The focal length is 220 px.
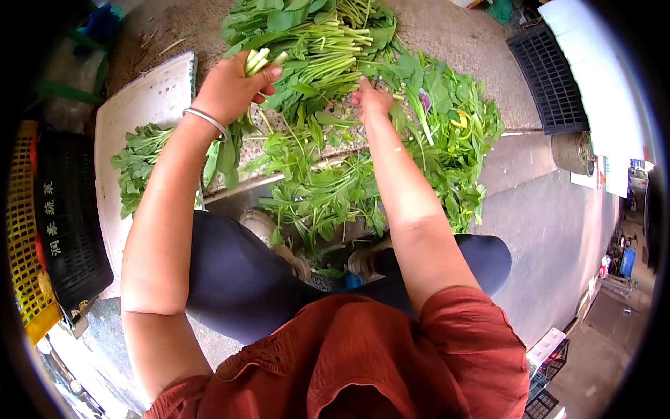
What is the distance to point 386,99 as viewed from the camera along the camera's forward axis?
36.4 centimetres

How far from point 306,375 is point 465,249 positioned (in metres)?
0.351

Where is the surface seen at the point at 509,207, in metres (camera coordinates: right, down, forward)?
(0.827, -0.054, 0.781)

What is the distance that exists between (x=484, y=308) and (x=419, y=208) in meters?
0.163

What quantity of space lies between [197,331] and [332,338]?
0.889 meters

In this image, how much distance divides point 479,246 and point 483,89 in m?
0.523

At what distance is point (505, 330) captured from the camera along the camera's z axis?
13.1 centimetres

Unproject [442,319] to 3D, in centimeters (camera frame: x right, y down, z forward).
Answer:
(10.3, 9.7, 17.4)

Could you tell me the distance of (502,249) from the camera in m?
0.332

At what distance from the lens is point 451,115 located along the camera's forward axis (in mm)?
414

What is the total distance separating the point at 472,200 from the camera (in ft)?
1.842

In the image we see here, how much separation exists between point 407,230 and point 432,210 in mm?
47

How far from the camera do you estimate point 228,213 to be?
63.1 cm

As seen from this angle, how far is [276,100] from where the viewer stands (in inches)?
15.48

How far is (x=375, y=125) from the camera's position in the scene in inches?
13.59

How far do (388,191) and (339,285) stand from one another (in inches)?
20.18

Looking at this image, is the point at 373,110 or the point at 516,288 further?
the point at 516,288

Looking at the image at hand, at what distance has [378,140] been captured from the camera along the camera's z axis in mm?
338

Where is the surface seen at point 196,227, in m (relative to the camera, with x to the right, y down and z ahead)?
(-0.174, 0.010, 0.226)
